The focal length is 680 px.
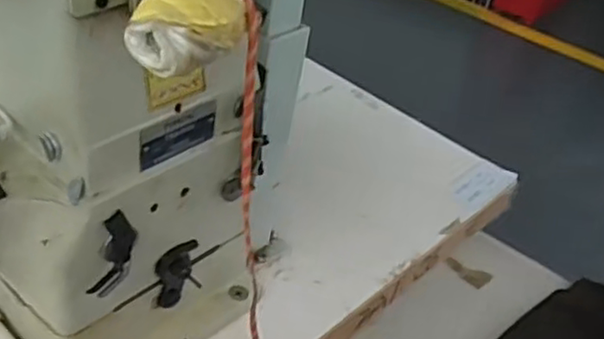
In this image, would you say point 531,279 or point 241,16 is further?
point 531,279

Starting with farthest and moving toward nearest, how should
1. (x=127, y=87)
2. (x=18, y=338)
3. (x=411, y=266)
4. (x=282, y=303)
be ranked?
1. (x=411, y=266)
2. (x=282, y=303)
3. (x=18, y=338)
4. (x=127, y=87)

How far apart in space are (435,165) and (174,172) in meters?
0.375

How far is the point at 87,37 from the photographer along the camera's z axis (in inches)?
12.30

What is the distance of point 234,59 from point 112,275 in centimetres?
14.3

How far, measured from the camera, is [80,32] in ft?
1.011

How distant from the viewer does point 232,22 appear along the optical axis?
0.932 feet

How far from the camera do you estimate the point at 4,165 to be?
36.8cm

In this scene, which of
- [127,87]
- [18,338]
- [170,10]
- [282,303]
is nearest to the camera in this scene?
[170,10]

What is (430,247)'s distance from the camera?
0.605 m

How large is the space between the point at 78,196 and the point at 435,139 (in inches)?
18.43

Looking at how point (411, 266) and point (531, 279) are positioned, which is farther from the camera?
point (531, 279)

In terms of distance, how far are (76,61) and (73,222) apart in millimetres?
90

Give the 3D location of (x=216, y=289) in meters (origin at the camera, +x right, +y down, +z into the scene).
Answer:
(-0.064, 0.090, 0.508)

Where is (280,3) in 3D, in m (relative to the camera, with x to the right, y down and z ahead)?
(-0.014, -0.102, 0.426)

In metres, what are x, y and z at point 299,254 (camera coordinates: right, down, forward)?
(-0.002, 0.071, 0.575)

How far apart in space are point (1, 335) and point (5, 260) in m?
0.093

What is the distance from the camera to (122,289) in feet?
1.359

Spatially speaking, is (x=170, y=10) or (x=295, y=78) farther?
(x=295, y=78)

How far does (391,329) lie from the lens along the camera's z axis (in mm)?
804

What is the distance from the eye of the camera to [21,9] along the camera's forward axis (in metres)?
0.324

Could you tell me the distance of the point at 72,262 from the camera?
1.197 ft

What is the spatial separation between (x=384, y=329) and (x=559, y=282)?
0.236 m
